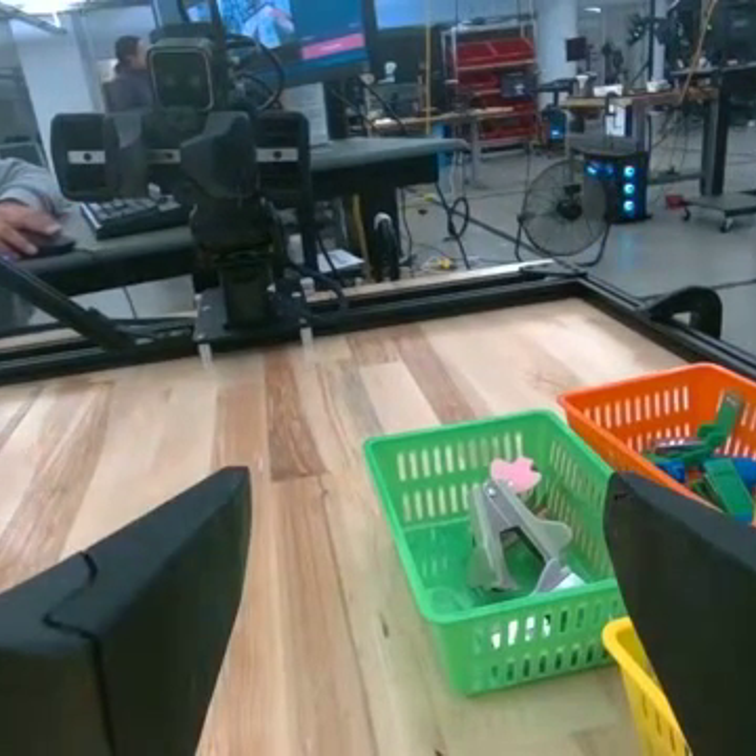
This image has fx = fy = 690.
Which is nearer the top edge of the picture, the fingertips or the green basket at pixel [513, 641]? The fingertips are closer to the top edge than the green basket at pixel [513, 641].
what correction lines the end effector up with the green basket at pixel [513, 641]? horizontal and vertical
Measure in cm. Move 4.8cm right and 14.0cm down.
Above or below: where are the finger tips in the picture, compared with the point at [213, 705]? In the picture, the finger tips are above the point at [213, 705].
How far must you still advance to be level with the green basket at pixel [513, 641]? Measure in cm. I'd say 12.6cm.
